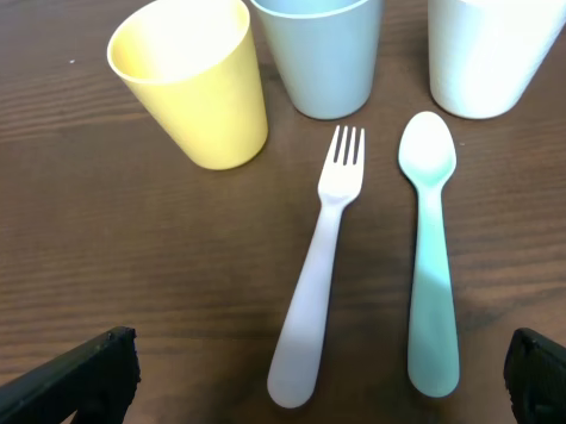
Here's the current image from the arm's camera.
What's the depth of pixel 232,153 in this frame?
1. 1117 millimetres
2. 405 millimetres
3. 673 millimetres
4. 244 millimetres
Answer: 4.
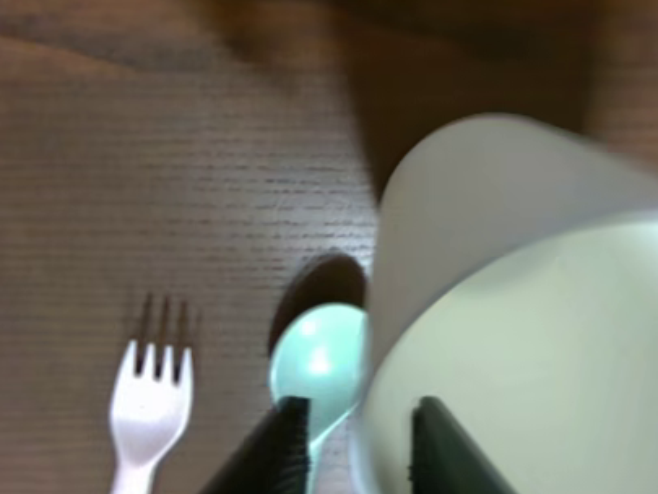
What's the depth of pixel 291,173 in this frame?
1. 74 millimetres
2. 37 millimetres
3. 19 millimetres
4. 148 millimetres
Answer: 4.
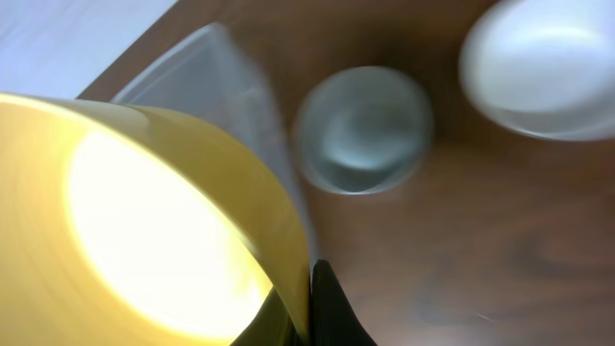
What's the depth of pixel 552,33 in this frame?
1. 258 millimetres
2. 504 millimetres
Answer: 1.
